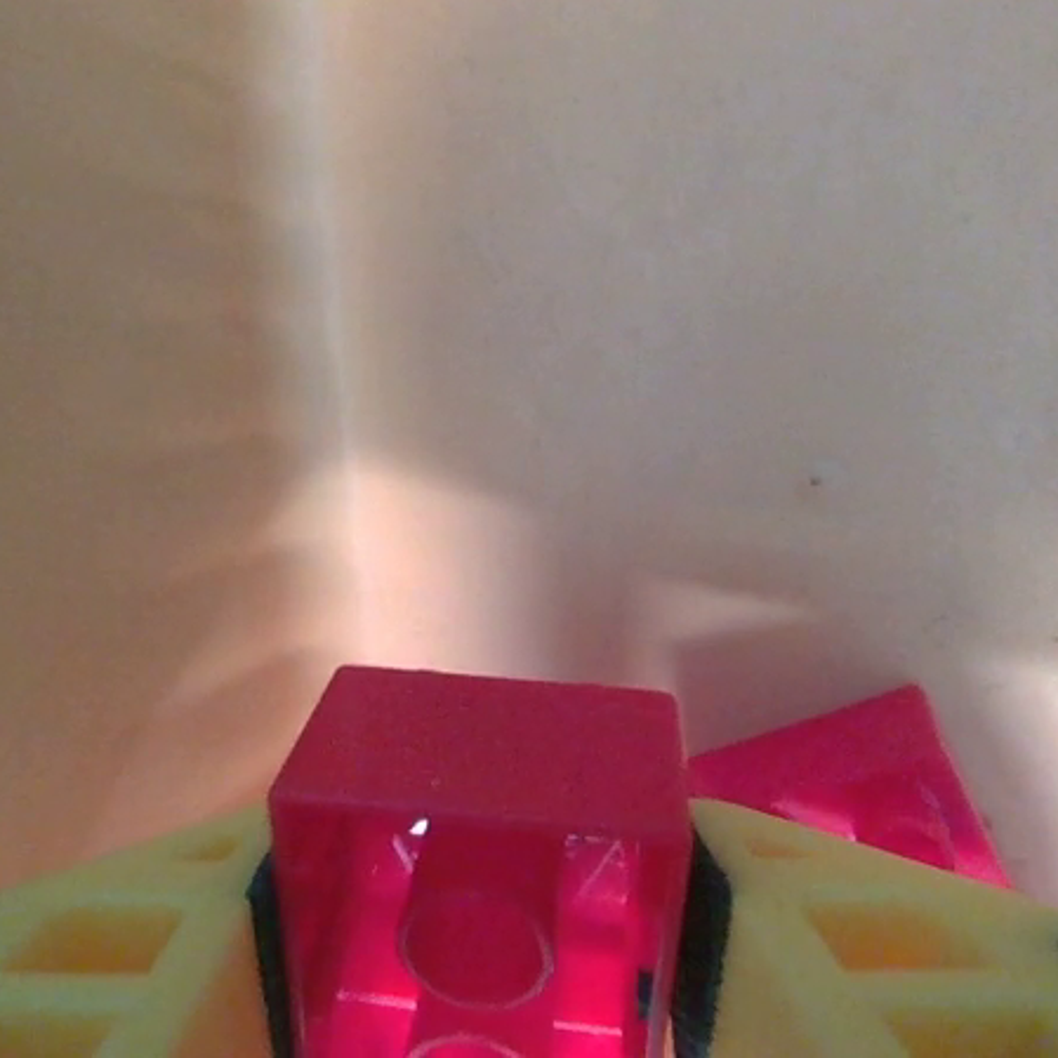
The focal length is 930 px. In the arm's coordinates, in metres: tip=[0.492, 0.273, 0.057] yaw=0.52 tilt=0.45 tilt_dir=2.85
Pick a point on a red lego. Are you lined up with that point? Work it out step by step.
Red lego: pixel (481, 832)
Spot straight below the gripper: (486, 844)
Error right in the image: about 0.005 m
Error up in the image: about 0.011 m
Image right, in the arm's axes = (cos(yaw), sin(yaw)) = (cos(0.52), sin(0.52)) = (0.868, 0.497)
Image up, in the arm's axes = (-sin(yaw), cos(yaw)) = (-0.497, 0.868)
Move = error right * image right + error up * image up = 0.005 * (0.868, 0.497) + 0.011 * (-0.497, 0.868) = (-0.001, 0.012) m
Goal = tip + move = (0.492, 0.273) + (-0.001, 0.012) = (0.491, 0.285) m
Length of the move = sqrt((-0.001)^2 + 0.012^2) = 0.012 m
Lined up (within 0.02 m)? 0.012 < 0.02, so yes
